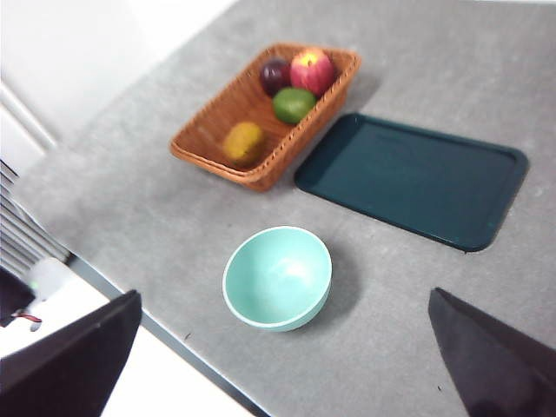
Tell me how far into the scene the dark green tray sits, measured from the camera. [cm] 51.2 centimeters
Measure the dark green tray for me, longest side. [cm] 27.2 centimeters
How do the mint-green bowl and the yellowish fruit compare, which is closer to the camera? the mint-green bowl
What's the camera depth reading for the wicker basket, in cm? 63.6 centimeters
What's the 3D distance the dark green tray at (x=413, y=178) to the mint-green bowl at (x=278, y=278), in cm? 21.9 centimeters
